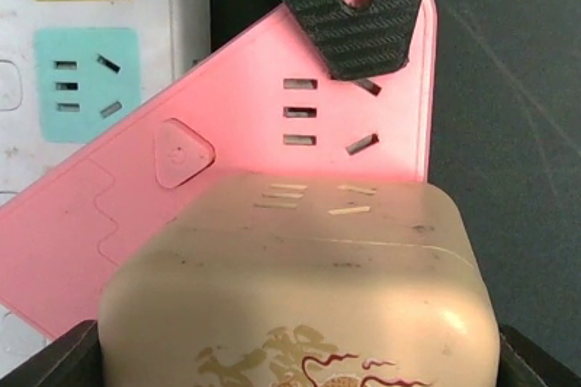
Question: Suppose both were swapped for identical balls at the same spots. Which ball would appear larger, the flat pink adapter or the cream cube seen at (298, 342)?
Answer: the cream cube

Question: In a depth image where larger numbers mean farther from the camera, which would have the smaller value, the flat pink adapter or the cream cube seen at (298, 342)?
Answer: the cream cube

Question: Moving your eyes upward from the bottom of the picture, which do you hit first: the cream cube seen at (298, 342) or the flat pink adapter?
Answer: the cream cube

